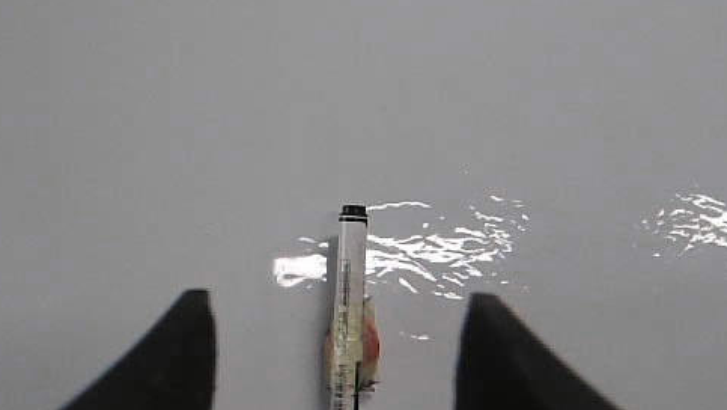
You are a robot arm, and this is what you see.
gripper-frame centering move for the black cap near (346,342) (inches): right by 0.2 and down by 5.3
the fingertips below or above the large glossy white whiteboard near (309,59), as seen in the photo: below
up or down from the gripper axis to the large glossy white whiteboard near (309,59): down
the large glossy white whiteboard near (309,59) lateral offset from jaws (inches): left by 0.5
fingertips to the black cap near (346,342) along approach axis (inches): 7.3
